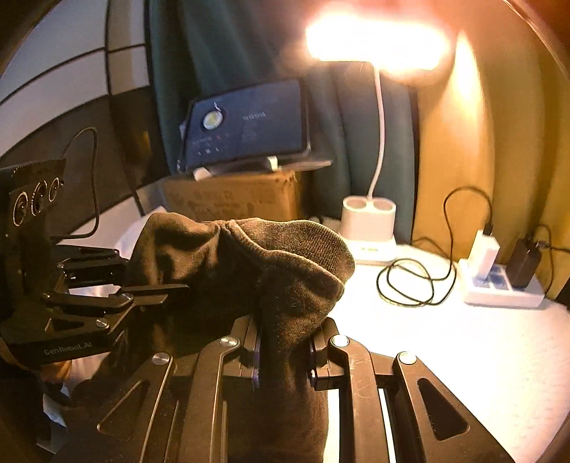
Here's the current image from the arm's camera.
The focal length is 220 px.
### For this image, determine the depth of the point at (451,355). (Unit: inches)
6.9 in

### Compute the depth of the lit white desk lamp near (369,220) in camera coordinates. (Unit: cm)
33.6 cm

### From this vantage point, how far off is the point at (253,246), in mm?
105 mm

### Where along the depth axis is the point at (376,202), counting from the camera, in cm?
34.4 cm

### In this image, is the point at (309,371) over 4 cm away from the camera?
yes

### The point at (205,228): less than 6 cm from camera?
no

